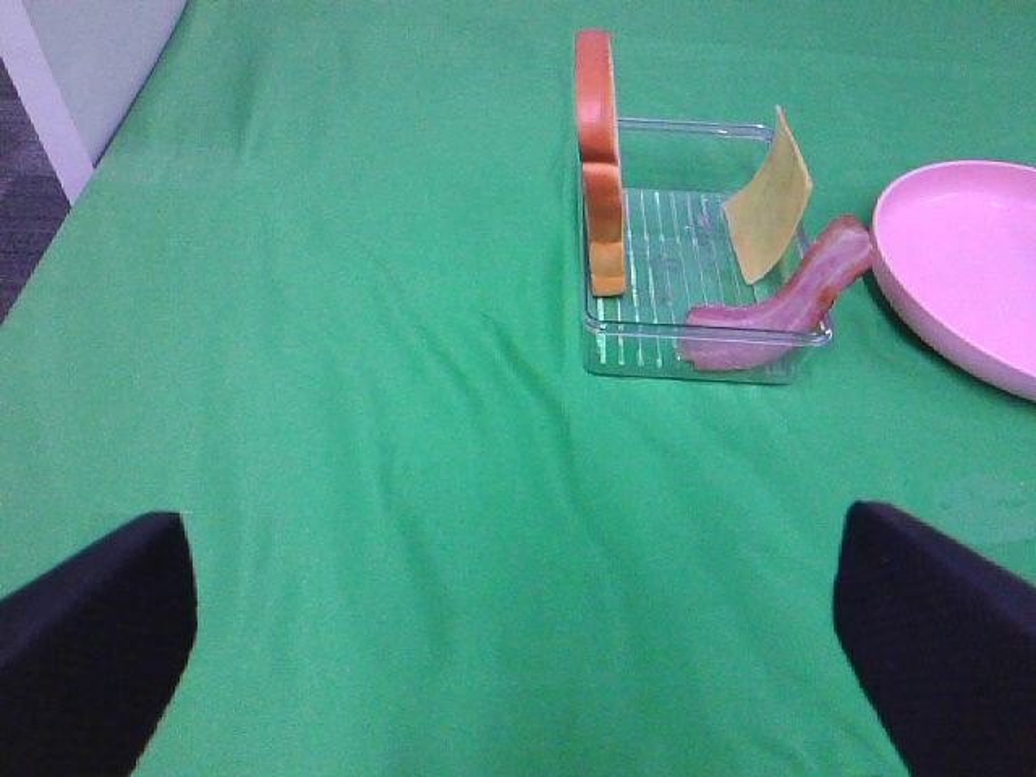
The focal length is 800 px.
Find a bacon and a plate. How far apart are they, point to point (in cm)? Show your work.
Bacon: at (844, 251), depth: about 42.8 cm
Plate: at (955, 222), depth: about 56.0 cm
Offset across the image: about 13.6 cm
Depth offset = 56.0 - 42.8 = 13.2 cm
Total distance = sqrt(offset across the image^2 + depth offset^2) = sqrt(13.6^2 + 13.2^2) = 19.0 cm
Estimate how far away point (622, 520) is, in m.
0.40
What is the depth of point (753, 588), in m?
0.38
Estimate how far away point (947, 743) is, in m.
0.10
